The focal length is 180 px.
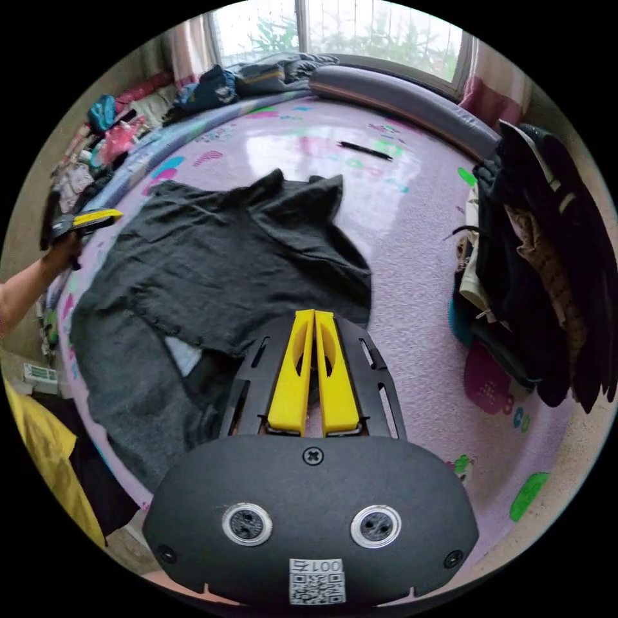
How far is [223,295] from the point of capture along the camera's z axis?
265mm

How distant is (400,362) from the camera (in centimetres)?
24.3

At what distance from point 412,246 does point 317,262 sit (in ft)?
0.612

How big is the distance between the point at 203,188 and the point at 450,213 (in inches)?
24.40

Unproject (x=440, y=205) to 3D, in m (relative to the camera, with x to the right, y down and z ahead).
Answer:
(0.320, -0.274, 0.331)

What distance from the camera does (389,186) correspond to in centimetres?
33.9

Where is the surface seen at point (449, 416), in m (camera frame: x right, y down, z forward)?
(0.231, 0.169, 0.220)

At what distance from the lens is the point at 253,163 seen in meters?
0.361

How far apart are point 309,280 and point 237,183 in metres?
0.311

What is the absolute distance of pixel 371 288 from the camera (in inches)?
10.55

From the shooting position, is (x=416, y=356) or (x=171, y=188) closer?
(x=416, y=356)

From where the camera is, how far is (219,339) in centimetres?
24.5

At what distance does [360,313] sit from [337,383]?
20.3 centimetres

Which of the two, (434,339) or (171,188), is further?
(171,188)

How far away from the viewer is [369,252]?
288mm

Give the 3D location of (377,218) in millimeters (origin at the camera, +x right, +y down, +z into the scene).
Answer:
(128, -188, 309)

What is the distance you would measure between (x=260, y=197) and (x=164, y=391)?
1.269 ft

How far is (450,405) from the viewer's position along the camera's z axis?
225mm

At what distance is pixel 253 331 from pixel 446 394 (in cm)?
32.2

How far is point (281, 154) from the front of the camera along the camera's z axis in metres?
0.371

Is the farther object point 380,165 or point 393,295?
point 380,165
